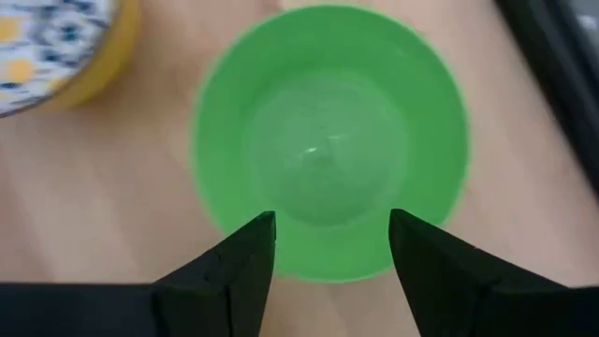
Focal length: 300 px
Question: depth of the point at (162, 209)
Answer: 19 centimeters.

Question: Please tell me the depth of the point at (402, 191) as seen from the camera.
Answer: About 17 centimeters from the camera.

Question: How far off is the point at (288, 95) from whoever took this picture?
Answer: The camera is 18 centimeters from the point at (288, 95).

